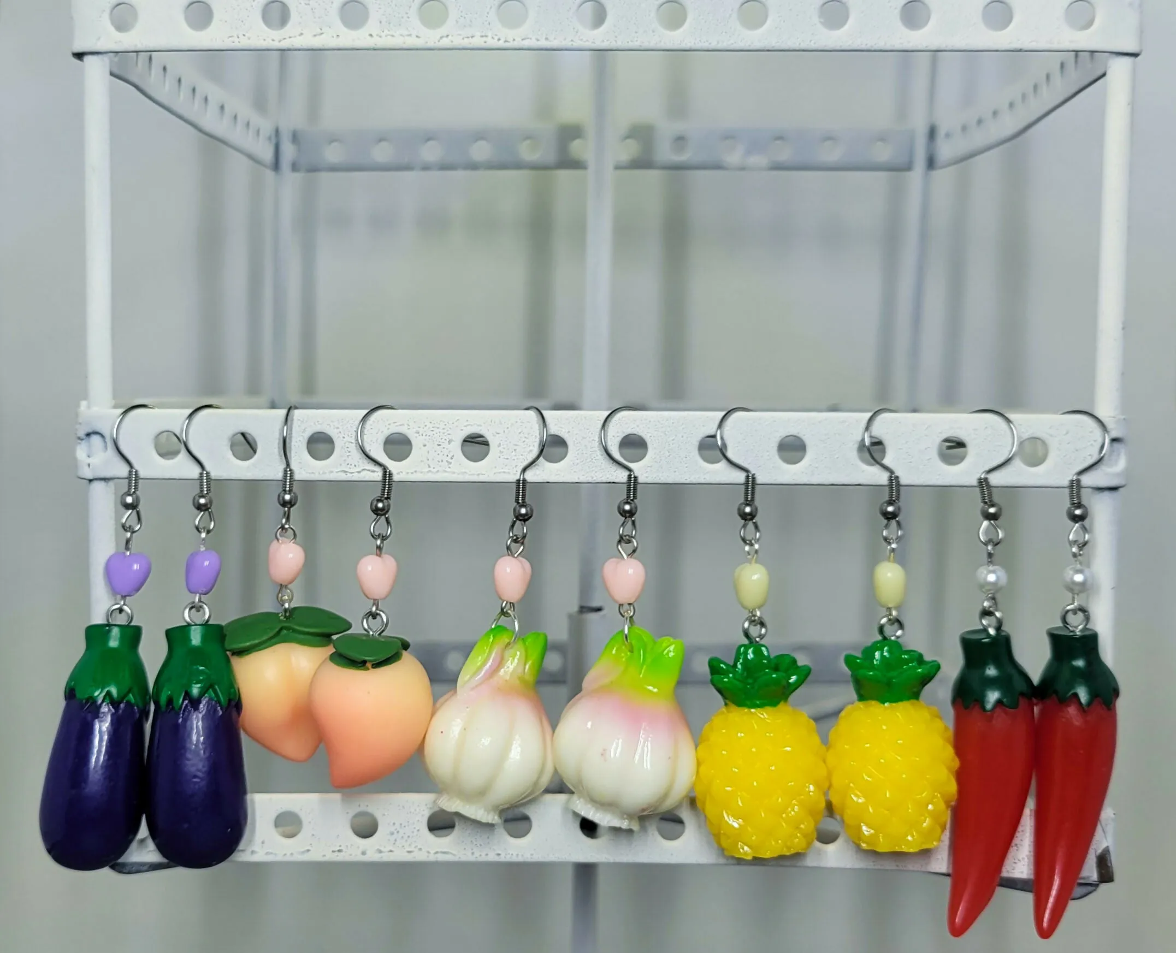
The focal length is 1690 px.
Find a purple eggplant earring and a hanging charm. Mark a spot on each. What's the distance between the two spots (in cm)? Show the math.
Purple eggplant earring: at (104, 718), depth ≈ 26.6 cm
Hanging charm: at (987, 730), depth ≈ 27.0 cm
Difference in the image plane ≈ 14.0 cm
Depth difference = 27.0 − 26.6 = 0.4 cm
Total distance = √(difference in the image plane² + depth difference²) = √(14.0² + 0.4²) = 14.0 cm
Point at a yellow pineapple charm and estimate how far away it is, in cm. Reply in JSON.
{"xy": [892, 754], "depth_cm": 26.8}
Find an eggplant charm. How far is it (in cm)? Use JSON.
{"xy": [196, 752], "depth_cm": 26.6}
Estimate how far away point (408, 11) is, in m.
0.267
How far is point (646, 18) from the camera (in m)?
0.266
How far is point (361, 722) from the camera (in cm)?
27.1
